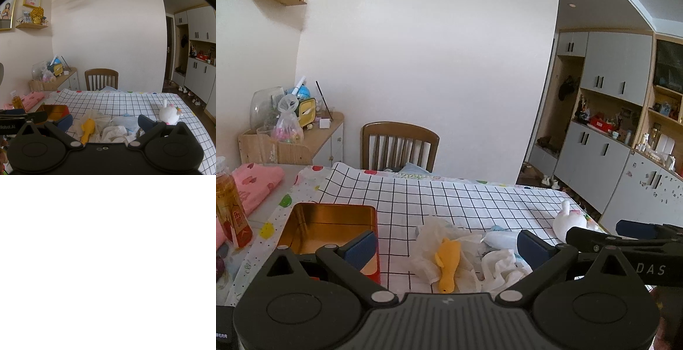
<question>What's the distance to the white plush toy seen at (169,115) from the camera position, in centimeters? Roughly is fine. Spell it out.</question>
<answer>Thirty-seven centimetres.</answer>
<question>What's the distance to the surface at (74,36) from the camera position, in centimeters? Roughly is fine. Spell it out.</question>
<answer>One hundred fourteen centimetres.</answer>
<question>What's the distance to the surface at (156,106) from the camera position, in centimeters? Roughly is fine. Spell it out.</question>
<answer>Fifty-four centimetres.</answer>
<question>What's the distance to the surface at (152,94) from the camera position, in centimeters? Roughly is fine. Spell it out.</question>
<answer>Sixty-six centimetres.</answer>
